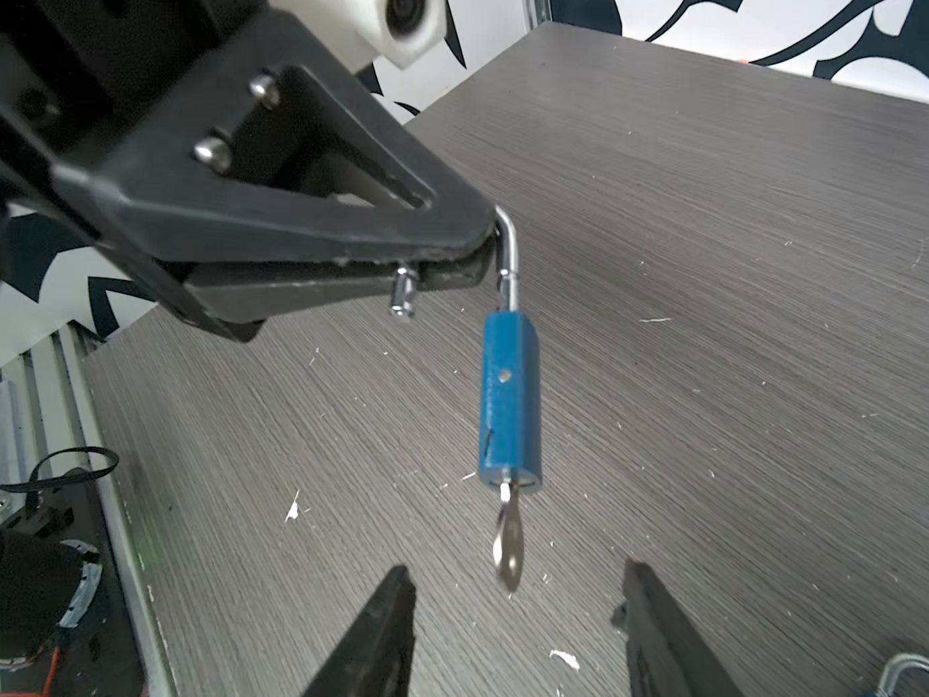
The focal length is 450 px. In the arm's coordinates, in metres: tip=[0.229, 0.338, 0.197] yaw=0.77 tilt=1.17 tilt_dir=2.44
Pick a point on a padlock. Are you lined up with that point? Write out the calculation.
Padlock: at (511, 402)
Spot straight below the gripper: (601, 669)
Gap right in the image: about 0.004 m
Gap up in the image: about 0.028 m
Image right, in the arm's axes = (cos(yaw), sin(yaw)) = (cos(0.77), sin(0.77)) = (0.718, 0.696)
Image up, in the arm's axes = (-sin(yaw), cos(yaw)) = (-0.696, 0.718)
Move = gap right * image right + gap up * image up = 0.004 * (0.718, 0.696) + 0.028 * (-0.696, 0.718) = (-0.017, 0.023) m
Target = tip + move = (0.229, 0.338) + (-0.017, 0.023) = (0.212, 0.361) m
Length of the move = sqrt((-0.017)^2 + 0.023^2) = 0.029 m
Lined up (within 0.02 m)? 0.029 >= 0.02, so no
